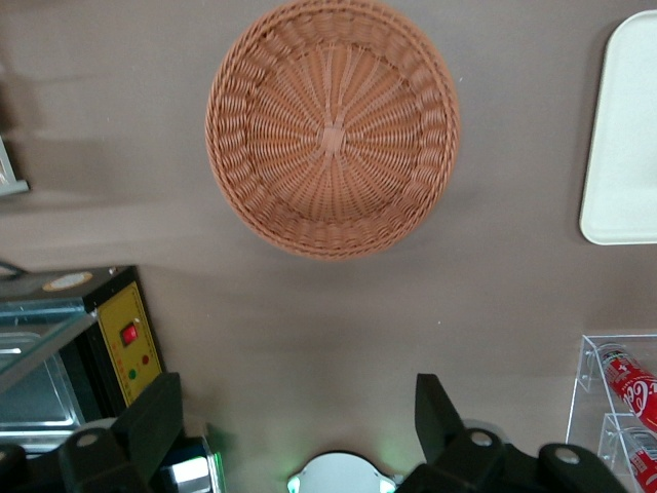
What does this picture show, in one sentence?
A grey surface seen from above holds a round wicker basket, a white tray, a black machine with a yellow panel and red bottles in a clear holder, with dark gripper parts along the bottom edge.
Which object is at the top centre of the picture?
A round woven basket
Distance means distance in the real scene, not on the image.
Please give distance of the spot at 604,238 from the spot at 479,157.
19.7 cm
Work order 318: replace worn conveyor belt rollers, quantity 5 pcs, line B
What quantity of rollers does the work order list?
5 pcs
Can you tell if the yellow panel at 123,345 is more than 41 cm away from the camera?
Yes
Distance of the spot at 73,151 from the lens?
54.9 cm
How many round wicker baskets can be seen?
One
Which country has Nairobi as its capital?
Kenya
